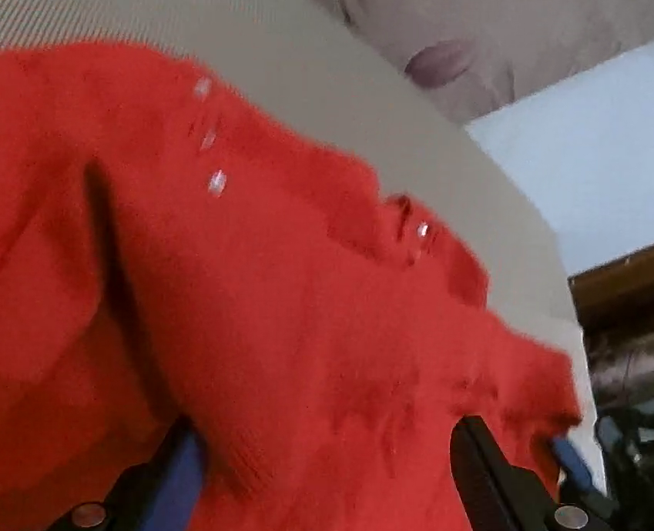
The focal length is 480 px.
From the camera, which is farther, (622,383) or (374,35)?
(622,383)

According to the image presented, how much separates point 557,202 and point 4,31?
736 mm

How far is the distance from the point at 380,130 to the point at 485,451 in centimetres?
30.6

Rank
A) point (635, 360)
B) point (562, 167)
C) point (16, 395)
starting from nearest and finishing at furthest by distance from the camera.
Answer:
1. point (16, 395)
2. point (562, 167)
3. point (635, 360)

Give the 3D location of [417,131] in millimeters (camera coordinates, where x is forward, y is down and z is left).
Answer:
(419, -125, -83)

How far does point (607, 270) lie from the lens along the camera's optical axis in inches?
35.17

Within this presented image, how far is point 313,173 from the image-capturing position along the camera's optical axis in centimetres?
24.3

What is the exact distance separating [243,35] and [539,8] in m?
0.295

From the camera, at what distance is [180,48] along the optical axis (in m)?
0.223

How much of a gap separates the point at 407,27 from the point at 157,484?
44.4 cm

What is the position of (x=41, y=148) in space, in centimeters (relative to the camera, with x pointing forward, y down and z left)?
(13.5, -4.1, 9.6)

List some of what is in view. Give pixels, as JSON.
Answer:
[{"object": "small red knitted cardigan", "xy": [250, 332]}]

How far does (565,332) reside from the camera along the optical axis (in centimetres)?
58.7

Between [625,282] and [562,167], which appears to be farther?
[625,282]

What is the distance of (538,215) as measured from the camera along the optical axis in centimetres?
69.5

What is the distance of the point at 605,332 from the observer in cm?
114.1

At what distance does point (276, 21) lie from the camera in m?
0.304

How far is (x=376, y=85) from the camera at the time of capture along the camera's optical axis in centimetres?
38.7
